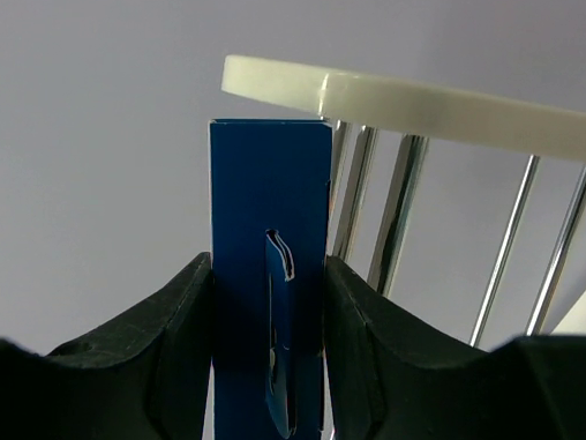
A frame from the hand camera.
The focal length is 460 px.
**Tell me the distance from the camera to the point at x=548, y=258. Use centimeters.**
50.6 cm

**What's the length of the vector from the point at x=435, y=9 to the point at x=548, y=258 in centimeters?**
30.3 cm

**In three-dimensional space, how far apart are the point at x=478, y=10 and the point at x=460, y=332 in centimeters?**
36.8 cm

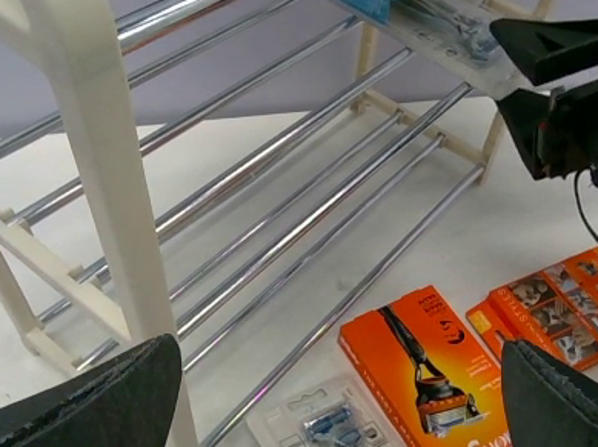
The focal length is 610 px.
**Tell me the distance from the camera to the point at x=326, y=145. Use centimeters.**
69.6 cm

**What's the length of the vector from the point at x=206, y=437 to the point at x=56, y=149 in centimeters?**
36.1 cm

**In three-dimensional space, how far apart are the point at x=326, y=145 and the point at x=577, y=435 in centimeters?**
61.7 cm

